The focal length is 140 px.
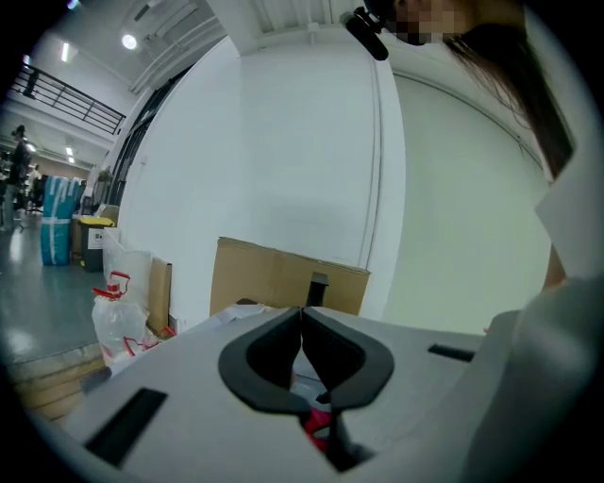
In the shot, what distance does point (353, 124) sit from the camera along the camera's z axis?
1.693ft

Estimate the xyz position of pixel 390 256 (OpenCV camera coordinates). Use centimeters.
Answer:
(31.0, 5.7, 43.7)

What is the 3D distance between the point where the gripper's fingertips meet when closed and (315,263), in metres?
0.371

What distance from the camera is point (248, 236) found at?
56.3 centimetres

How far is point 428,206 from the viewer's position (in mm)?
601

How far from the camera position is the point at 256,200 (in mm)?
570

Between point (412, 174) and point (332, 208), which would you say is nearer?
point (332, 208)

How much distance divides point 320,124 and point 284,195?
0.386 m

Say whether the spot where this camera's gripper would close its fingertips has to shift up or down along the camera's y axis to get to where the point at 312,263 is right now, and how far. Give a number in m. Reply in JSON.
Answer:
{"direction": "down", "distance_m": 0.030}

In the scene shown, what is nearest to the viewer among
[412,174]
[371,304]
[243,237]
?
[371,304]

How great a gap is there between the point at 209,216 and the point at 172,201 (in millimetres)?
384

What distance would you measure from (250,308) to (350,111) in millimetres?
942

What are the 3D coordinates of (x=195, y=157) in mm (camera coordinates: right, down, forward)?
(-633, -504, 677)

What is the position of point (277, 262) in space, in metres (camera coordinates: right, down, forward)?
(-0.079, 0.084, 0.506)

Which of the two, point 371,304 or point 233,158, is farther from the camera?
point 233,158

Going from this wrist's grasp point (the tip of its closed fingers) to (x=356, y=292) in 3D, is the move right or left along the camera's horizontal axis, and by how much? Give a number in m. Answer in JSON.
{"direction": "right", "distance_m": 0.182}

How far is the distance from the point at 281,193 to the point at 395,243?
46.5cm

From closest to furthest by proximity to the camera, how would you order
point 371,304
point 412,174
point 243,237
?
point 371,304
point 243,237
point 412,174

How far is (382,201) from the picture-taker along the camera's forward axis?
0.454 metres

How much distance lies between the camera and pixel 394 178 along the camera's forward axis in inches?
17.63

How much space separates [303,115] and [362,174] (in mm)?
425

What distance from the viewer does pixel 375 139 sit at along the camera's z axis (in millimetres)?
492

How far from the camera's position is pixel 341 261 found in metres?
0.489

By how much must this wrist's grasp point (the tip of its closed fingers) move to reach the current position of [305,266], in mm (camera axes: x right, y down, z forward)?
(11, 40, 373)

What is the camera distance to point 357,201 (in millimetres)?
494

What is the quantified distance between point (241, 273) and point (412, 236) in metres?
0.830

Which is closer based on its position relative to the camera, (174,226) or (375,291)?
(375,291)
